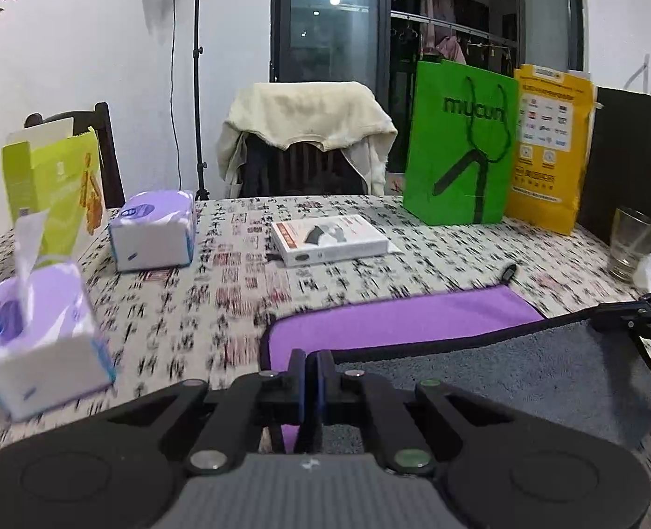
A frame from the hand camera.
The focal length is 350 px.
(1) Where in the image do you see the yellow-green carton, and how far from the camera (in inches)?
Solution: <54, 190>, 12.7 inches
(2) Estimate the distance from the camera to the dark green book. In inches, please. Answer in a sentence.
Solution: This image doesn't seem to have a dark green book in it.
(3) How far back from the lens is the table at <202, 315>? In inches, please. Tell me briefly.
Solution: Roughly 12.4 inches from the viewpoint.
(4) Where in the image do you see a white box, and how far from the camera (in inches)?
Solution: <330, 238>, 16.9 inches
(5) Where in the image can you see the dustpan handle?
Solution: I can't see the dustpan handle here.
